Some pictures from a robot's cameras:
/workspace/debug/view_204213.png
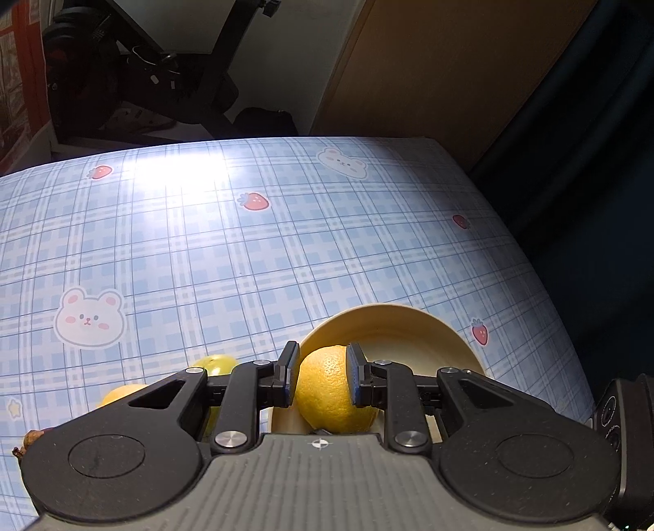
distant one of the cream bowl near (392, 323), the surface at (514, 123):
the surface at (514, 123)
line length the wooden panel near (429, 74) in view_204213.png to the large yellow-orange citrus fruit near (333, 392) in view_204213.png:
48 centimetres
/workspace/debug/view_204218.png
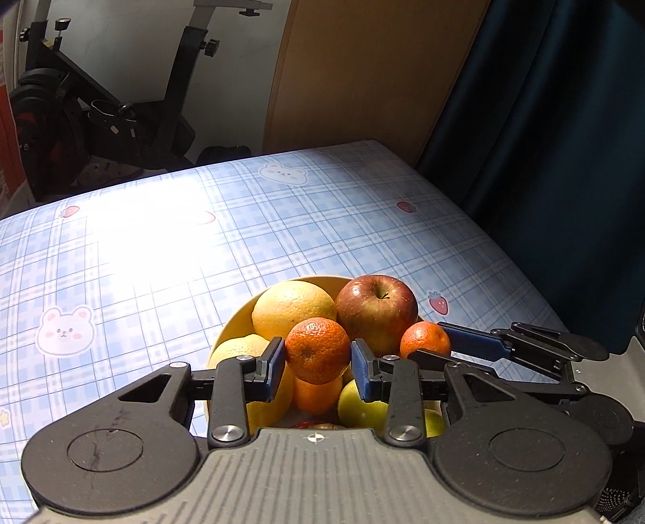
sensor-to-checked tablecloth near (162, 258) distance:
25 centimetres
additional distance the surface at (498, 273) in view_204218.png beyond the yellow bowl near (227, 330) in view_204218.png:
15 centimetres
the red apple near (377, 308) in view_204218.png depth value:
19 centimetres
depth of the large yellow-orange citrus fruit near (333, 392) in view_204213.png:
14 centimetres
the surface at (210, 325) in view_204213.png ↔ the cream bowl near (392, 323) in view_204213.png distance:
14 centimetres
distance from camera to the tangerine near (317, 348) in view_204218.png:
13 centimetres
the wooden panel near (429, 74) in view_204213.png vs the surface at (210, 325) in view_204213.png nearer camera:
the surface at (210, 325) in view_204213.png
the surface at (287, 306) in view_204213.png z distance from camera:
24 centimetres
